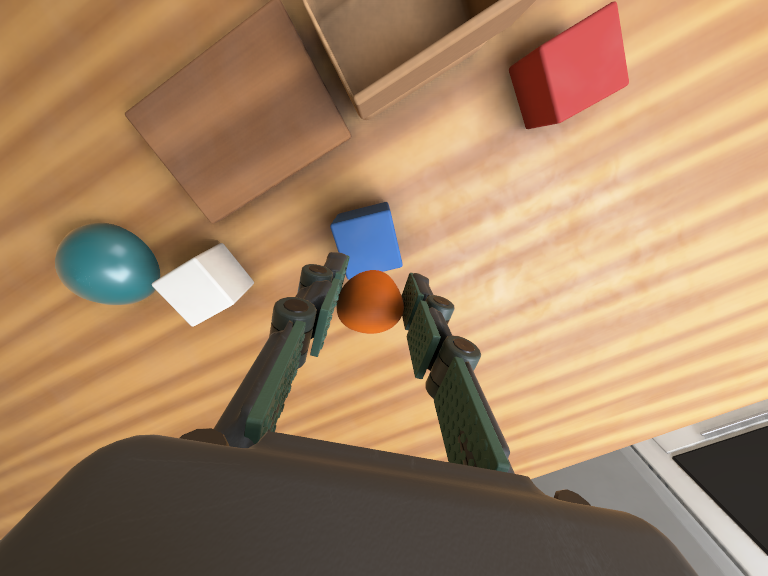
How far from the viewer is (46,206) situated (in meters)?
0.317

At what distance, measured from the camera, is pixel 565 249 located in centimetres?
35.2

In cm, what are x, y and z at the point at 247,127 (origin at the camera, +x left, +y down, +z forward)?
(13.2, -15.5, 27.8)

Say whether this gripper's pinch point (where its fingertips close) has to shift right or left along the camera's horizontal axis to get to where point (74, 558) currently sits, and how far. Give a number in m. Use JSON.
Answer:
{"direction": "left", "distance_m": 0.024}

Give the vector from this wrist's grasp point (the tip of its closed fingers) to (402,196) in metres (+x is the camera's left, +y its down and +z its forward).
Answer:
(-0.026, -0.106, 0.152)

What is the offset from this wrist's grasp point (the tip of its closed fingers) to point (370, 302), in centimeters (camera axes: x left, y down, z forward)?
(0.2, 0.4, -1.4)

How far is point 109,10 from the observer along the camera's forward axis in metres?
0.252

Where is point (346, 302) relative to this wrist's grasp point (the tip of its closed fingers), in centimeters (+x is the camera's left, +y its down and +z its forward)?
(1.6, 0.4, -1.0)

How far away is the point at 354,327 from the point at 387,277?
0.115ft

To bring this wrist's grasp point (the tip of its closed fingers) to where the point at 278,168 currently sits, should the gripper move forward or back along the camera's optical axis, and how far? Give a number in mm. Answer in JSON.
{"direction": "forward", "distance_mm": 123}

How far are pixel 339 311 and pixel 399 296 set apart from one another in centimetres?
3.6

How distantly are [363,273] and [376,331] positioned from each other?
1.39 inches

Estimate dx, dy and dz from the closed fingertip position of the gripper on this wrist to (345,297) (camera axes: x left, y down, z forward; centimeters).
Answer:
(1.6, 0.2, -0.8)

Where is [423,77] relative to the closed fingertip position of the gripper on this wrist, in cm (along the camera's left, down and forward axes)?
(-3.4, -15.9, 4.1)

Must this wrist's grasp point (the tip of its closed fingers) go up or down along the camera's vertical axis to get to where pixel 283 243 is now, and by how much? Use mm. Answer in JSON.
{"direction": "up", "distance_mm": 57}

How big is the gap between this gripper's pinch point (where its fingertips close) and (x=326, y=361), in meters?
0.274

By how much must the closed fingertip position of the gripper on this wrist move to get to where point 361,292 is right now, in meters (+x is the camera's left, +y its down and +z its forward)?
(0.007, -0.001, -0.011)

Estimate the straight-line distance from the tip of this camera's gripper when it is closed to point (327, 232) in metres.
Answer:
0.190

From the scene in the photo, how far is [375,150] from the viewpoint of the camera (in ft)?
0.992

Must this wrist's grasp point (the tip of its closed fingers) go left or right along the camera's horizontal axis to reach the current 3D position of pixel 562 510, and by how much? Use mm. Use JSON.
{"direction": "right", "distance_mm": 34}
